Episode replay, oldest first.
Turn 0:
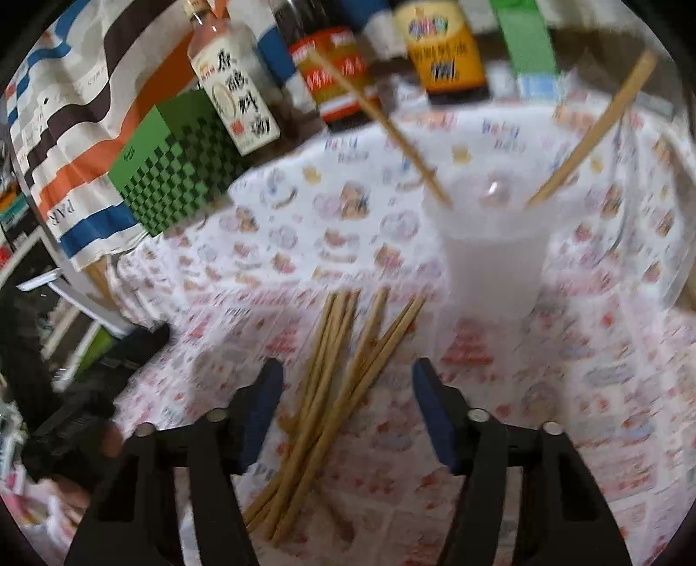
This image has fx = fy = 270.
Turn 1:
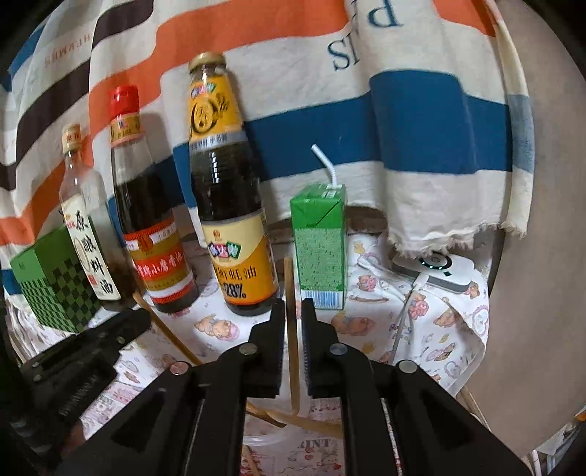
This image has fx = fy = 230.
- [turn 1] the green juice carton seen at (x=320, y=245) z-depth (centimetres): 17.9
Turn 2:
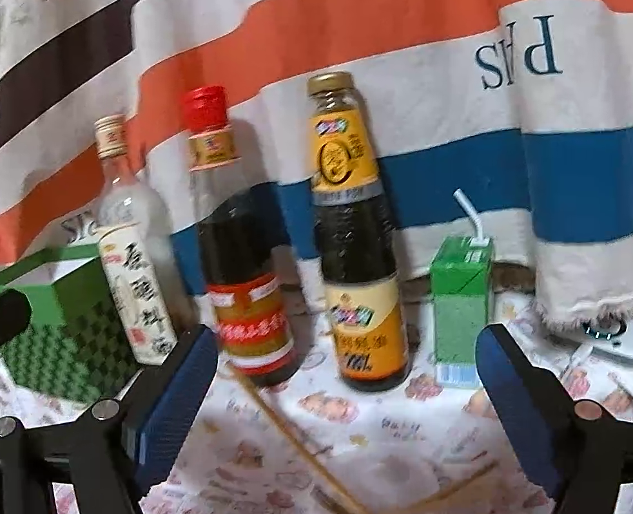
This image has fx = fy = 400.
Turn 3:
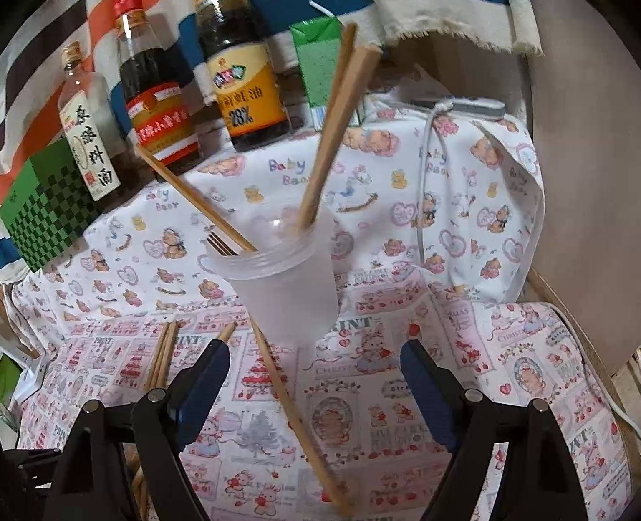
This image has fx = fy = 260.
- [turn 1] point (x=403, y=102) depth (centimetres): 9.9
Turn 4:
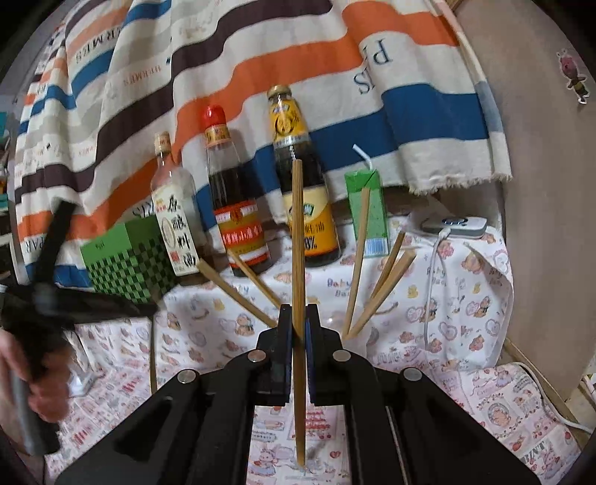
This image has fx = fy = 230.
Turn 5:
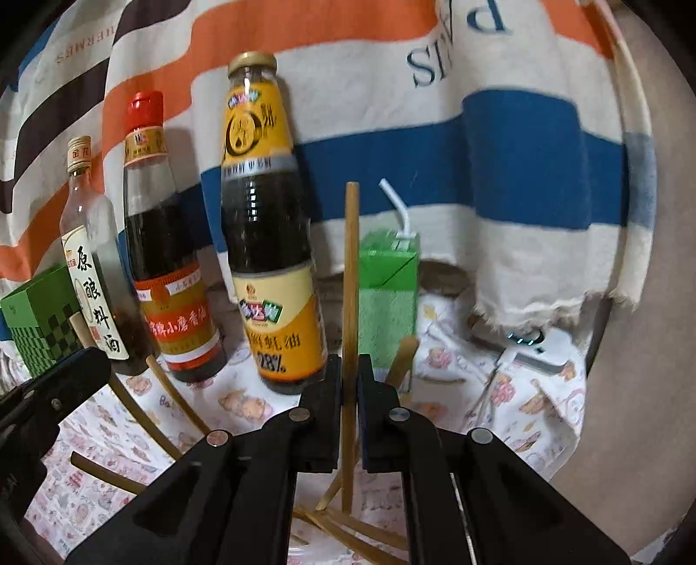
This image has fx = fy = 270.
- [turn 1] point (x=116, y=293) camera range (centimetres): 21.6
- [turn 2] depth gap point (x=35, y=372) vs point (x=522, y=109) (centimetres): 14.8
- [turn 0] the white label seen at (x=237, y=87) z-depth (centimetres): 19.1
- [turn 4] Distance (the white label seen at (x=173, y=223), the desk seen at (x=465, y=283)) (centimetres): 43.2
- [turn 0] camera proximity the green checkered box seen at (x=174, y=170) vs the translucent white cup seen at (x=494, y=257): translucent white cup
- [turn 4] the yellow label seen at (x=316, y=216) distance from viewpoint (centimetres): 27.3
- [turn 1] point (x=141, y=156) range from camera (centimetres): 17.2
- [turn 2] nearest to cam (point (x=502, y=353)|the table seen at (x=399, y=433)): point (x=502, y=353)
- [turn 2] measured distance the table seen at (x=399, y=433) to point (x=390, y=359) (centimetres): 6.4
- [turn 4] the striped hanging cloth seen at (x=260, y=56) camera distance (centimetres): 23.6
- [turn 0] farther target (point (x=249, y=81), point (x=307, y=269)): point (x=307, y=269)
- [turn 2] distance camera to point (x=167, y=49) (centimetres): 28.8
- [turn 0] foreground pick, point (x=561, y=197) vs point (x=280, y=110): point (x=561, y=197)
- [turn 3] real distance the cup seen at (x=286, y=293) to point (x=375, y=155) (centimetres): 13.6
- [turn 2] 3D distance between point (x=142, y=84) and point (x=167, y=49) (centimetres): 3.8
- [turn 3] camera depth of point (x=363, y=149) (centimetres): 19.9
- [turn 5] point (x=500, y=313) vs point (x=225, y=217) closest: point (x=500, y=313)
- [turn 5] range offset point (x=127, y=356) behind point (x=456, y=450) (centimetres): 12.9
